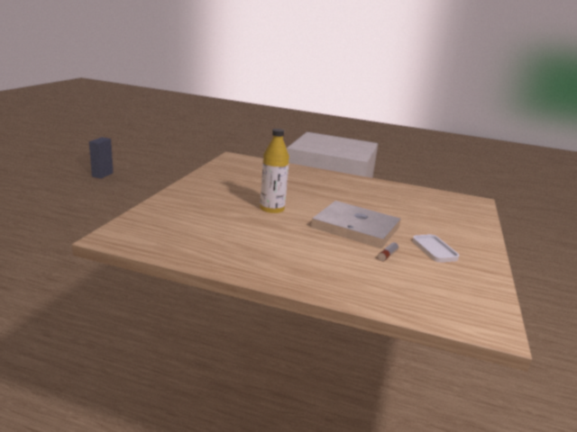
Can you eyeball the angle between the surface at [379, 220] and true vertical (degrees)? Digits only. 90
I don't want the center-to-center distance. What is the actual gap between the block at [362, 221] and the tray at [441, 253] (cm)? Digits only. 5.0
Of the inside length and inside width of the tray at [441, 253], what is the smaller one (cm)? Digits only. 5.8
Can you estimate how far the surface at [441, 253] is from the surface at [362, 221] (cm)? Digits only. 20.1
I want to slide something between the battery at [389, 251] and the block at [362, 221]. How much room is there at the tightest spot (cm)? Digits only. 1.5
